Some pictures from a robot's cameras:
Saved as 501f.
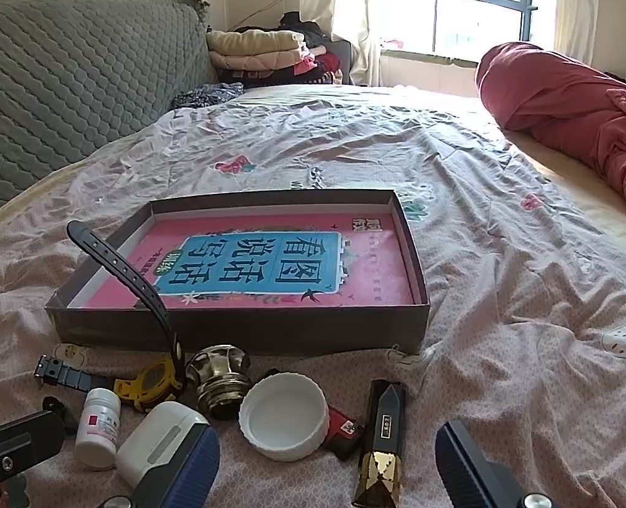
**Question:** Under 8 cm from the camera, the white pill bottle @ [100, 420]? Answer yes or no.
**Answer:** No.

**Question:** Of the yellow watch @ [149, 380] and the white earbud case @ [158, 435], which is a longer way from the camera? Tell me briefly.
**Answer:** Looks like the yellow watch.

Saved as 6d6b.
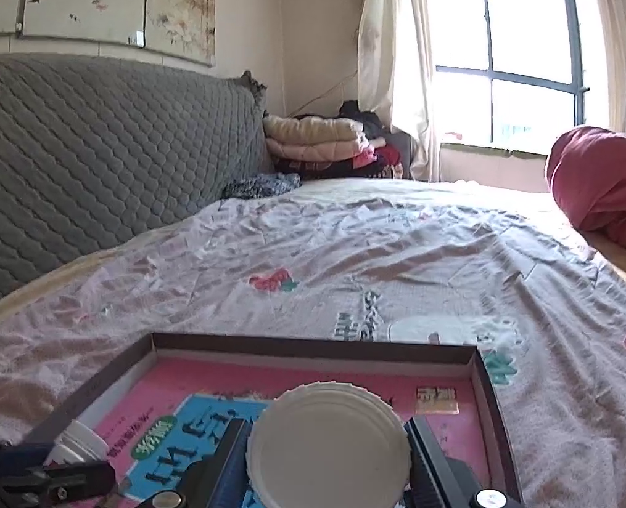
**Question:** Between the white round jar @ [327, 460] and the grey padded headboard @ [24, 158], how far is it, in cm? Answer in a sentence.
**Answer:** My estimate is 88 cm.

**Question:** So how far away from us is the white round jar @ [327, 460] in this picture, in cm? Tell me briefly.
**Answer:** Somewhere near 10 cm.

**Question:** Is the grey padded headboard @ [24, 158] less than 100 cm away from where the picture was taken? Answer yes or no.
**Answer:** Yes.

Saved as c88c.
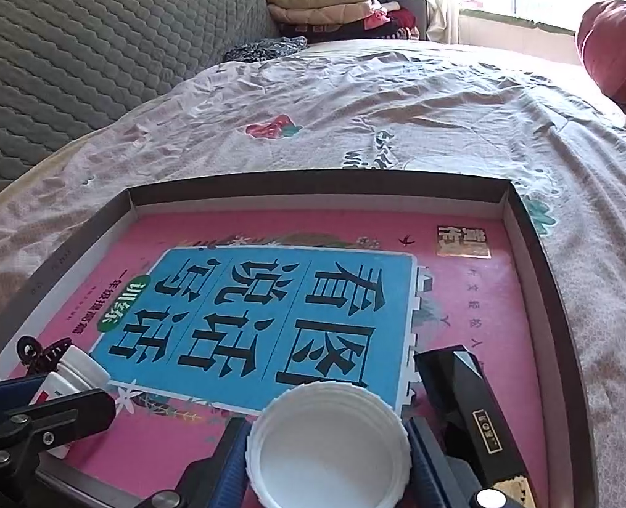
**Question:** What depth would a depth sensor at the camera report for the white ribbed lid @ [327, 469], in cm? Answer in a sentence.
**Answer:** It's 10 cm away.

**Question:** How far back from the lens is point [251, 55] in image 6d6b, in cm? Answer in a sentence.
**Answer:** The camera is 222 cm from point [251, 55] in image 6d6b.

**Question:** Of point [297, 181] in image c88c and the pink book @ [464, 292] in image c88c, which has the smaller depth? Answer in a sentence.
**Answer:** The pink book @ [464, 292] in image c88c is closest.

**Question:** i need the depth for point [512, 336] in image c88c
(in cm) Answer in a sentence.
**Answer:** I'd estimate 15 cm.

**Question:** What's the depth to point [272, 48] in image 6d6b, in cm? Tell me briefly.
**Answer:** Depth: 253 cm.

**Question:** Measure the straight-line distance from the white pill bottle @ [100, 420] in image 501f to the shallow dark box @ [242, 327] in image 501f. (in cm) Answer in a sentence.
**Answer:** I'd say 11 cm.

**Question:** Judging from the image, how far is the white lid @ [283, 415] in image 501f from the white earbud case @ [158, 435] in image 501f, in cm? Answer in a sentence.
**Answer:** That's roughly 7 cm.

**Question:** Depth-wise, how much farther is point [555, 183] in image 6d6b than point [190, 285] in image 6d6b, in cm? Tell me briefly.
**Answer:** 32 cm farther.

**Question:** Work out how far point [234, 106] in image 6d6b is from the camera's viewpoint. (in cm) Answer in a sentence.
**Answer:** The camera is 163 cm from point [234, 106] in image 6d6b.

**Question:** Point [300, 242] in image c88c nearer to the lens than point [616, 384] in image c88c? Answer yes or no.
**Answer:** No.

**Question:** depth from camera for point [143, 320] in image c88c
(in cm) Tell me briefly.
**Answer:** 20 cm or so.

